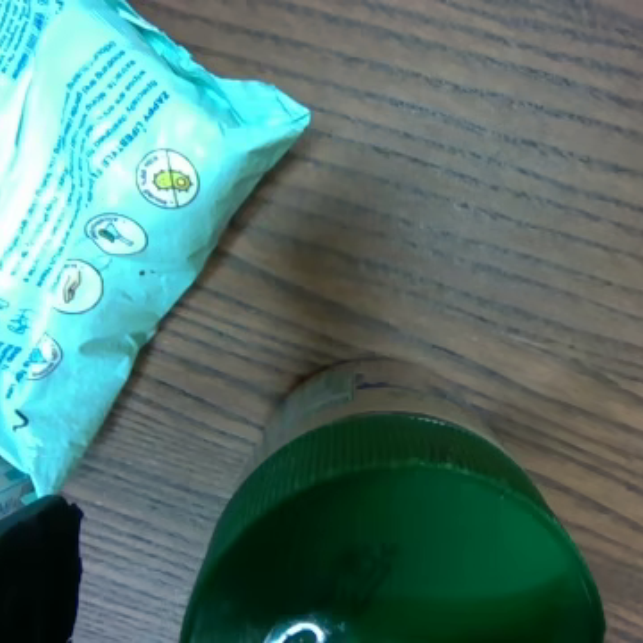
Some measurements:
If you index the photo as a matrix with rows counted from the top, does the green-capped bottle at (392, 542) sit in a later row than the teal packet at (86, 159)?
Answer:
yes
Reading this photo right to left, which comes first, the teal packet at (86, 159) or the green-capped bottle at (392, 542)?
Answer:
the green-capped bottle
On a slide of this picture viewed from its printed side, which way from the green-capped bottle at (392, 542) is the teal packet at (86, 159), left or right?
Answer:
left
